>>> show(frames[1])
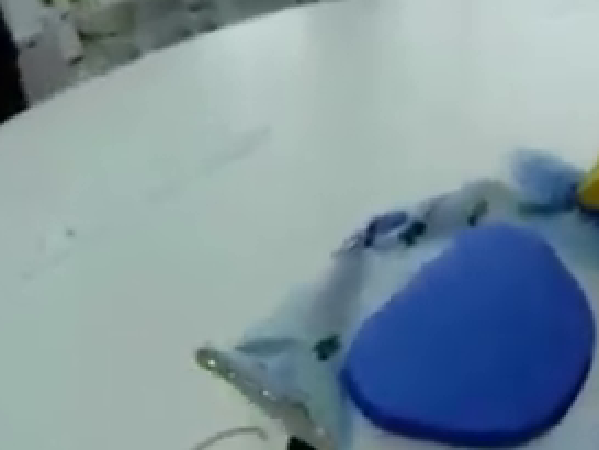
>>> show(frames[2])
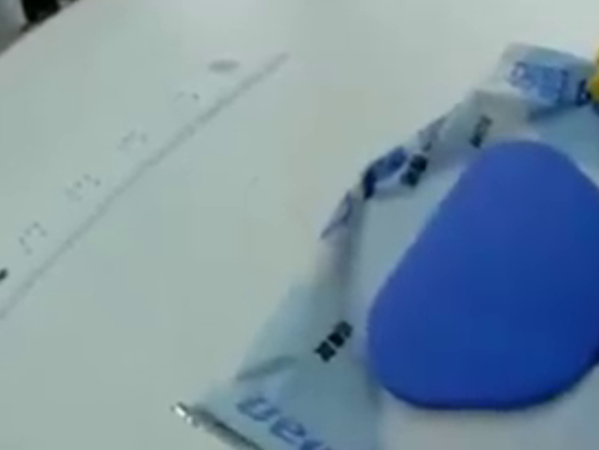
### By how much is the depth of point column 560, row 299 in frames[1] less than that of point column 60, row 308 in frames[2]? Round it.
4 cm

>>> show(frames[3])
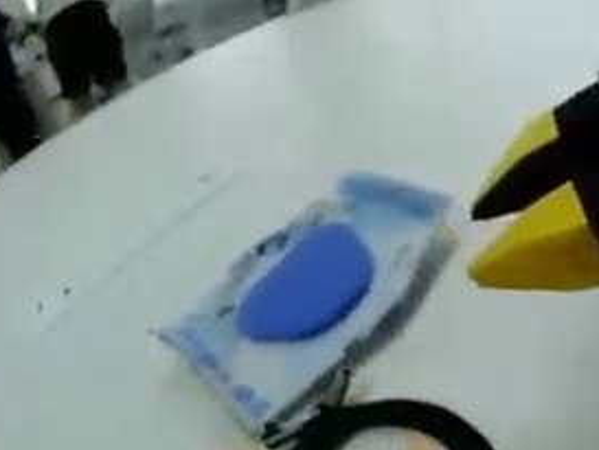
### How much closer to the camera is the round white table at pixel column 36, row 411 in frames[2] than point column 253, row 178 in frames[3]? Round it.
33 cm

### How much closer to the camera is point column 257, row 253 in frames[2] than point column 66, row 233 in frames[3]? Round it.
32 cm

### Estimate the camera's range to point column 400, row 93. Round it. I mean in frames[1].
55 cm

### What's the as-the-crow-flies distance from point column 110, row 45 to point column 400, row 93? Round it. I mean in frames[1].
262 cm

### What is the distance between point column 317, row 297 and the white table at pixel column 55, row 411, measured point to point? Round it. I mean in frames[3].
22 cm

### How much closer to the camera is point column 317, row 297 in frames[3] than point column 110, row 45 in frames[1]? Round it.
229 cm

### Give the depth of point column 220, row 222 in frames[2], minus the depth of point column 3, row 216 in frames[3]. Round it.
-42 cm

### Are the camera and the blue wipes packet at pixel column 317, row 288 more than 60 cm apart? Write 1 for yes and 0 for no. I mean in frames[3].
0

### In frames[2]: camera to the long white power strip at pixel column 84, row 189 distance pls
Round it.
25 cm

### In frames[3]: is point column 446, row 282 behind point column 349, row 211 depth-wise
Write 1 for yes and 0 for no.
0

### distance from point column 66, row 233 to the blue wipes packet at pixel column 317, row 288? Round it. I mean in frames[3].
35 cm

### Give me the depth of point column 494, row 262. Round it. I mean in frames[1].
17 cm

